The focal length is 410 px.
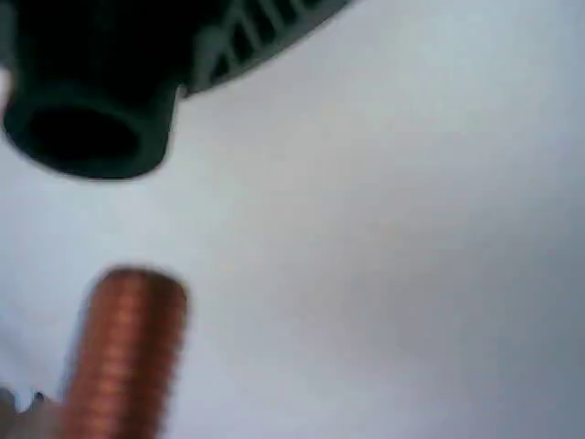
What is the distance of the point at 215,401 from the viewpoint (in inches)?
7.48

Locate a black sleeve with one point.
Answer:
(88, 127)

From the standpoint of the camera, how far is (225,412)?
0.190 metres

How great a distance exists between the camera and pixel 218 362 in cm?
19.2

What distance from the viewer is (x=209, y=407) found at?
189 mm

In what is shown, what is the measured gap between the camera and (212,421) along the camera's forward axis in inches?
7.44
